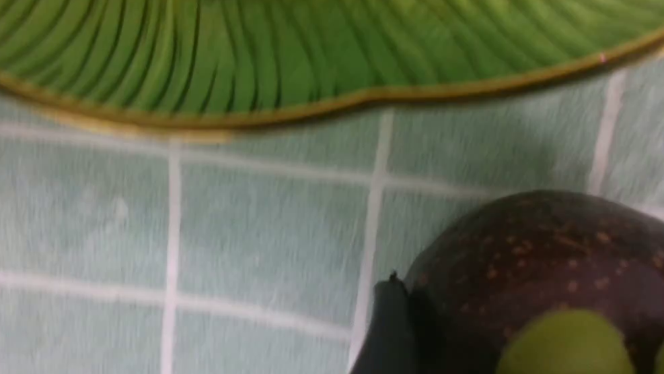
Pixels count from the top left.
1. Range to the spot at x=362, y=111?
About 4.0 in from the camera.
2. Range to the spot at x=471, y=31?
About 4.1 in from the camera.
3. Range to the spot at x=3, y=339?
About 6.4 in from the camera.
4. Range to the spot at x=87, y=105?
About 4.0 in from the camera.
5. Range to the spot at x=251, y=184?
About 5.7 in from the camera.
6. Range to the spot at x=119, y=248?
About 6.0 in from the camera.
